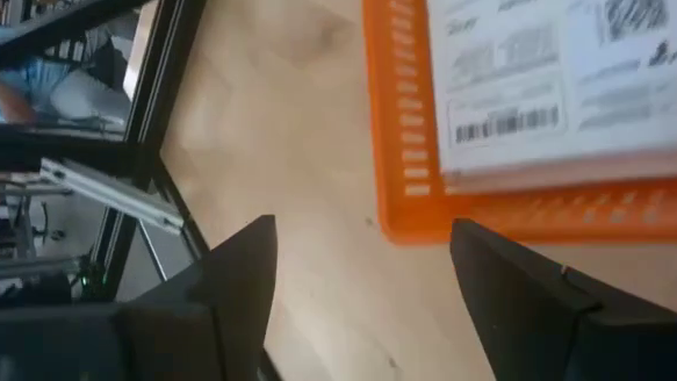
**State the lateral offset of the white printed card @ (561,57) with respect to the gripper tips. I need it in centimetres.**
6.1 centimetres to the right.

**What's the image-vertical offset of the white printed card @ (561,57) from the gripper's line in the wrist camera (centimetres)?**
Just 4.7 centimetres up.

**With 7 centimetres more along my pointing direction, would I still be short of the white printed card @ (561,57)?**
No.

